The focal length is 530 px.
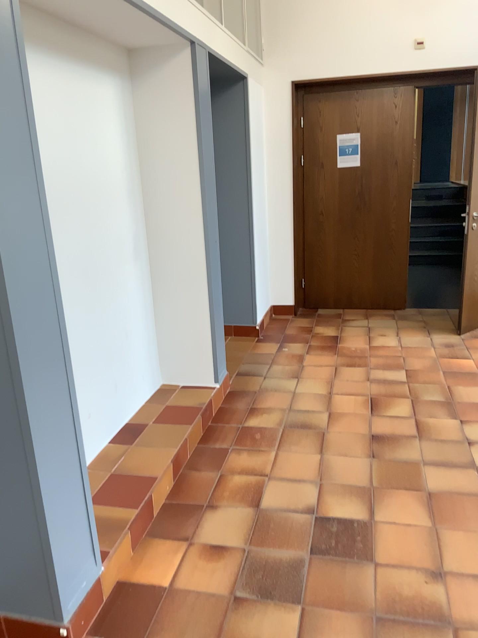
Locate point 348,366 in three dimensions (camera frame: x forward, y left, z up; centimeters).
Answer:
(401, -84, -41)

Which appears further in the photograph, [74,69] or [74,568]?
[74,69]

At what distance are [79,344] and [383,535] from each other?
1567mm

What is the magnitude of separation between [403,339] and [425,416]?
1485 mm

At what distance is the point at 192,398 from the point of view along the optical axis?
339cm

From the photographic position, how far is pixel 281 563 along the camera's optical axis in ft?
6.72

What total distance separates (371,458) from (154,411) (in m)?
1.28

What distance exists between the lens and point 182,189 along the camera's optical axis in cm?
318

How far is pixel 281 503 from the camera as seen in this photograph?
7.93ft

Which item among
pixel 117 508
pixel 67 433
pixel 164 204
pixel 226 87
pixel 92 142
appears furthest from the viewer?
pixel 226 87

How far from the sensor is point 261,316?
493 centimetres

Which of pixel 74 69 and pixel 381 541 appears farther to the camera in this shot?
pixel 74 69

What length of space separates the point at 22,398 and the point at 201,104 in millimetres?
2144

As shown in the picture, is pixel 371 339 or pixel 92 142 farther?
pixel 371 339

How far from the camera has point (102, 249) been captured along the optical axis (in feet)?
9.02

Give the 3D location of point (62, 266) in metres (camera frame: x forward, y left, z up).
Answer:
(2.36, 0.78, 0.20)

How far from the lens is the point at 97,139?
2.69m

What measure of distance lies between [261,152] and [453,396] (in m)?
2.54

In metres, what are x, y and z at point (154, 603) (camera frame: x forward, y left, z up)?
(1.89, 0.30, -1.04)

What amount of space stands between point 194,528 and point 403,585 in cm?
87

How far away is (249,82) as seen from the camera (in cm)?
433

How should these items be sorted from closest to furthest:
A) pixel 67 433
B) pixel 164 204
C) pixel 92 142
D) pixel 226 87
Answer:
pixel 67 433 < pixel 92 142 < pixel 164 204 < pixel 226 87

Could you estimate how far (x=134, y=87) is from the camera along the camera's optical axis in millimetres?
3053
